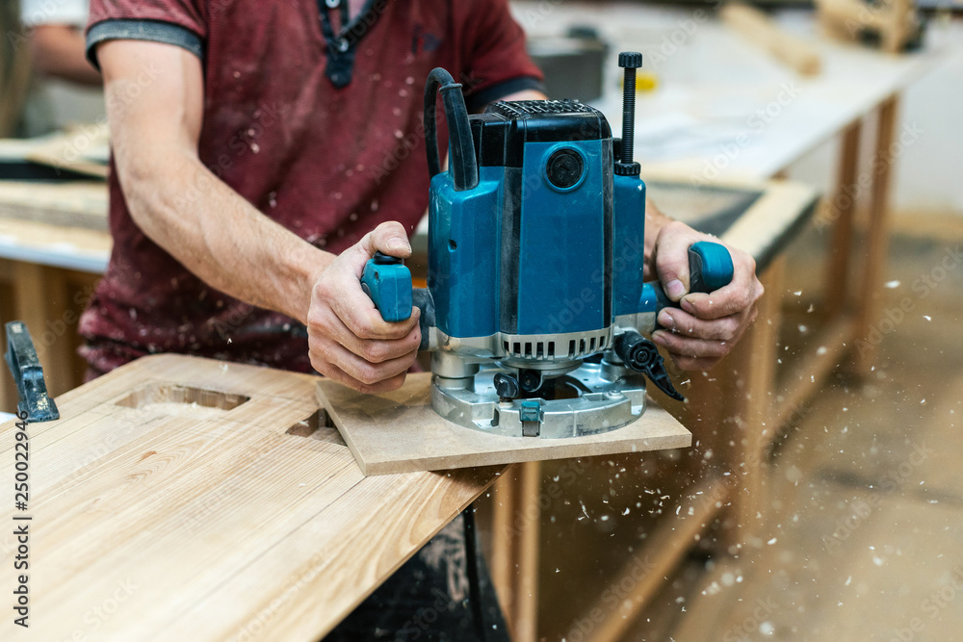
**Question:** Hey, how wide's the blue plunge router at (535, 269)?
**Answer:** around 0.28 m

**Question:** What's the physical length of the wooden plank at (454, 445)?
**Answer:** around 0.30 m

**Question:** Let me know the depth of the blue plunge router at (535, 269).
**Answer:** around 1.13 m

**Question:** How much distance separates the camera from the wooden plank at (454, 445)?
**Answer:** around 1.16 m

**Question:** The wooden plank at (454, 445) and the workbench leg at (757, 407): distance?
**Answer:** around 0.99 m

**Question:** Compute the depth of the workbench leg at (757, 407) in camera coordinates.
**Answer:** around 2.04 m

